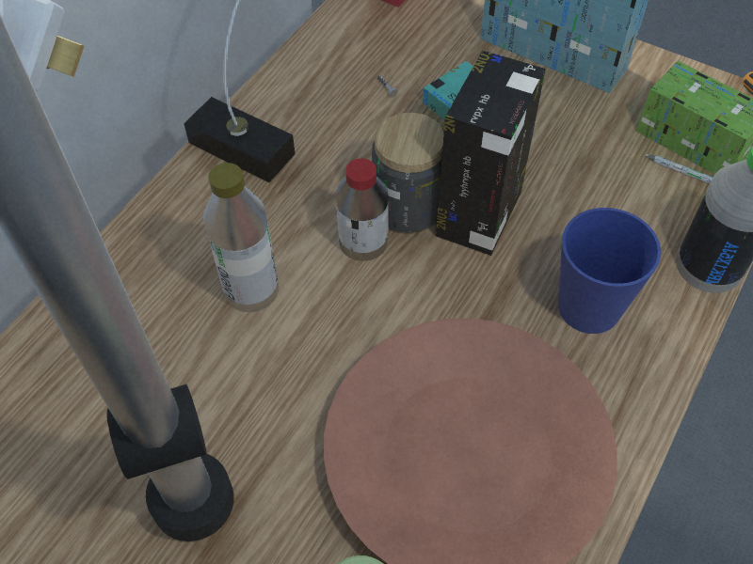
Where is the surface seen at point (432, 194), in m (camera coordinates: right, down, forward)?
(0.058, -0.091, 0.912)

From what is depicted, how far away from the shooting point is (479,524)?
0.775 meters

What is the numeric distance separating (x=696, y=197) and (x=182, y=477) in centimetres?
63.6

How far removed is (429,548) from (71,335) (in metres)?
0.391

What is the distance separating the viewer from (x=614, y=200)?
0.984 m

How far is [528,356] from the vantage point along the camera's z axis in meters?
0.854

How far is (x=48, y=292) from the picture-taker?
0.460 meters

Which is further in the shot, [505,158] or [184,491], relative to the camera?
[505,158]

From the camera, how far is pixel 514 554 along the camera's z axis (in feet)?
2.465

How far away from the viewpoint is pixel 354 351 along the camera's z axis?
2.883ft

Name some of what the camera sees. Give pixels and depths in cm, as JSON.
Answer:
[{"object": "bottle", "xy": [362, 211], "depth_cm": 87.3}]

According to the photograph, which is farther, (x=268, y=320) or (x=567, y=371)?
(x=268, y=320)

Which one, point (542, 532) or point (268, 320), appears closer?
point (542, 532)

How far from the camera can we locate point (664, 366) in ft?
2.842

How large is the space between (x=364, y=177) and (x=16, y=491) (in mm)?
432

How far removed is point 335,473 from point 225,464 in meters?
0.107

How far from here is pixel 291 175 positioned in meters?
1.008

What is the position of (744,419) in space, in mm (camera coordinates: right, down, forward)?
(774, 290, 1857)
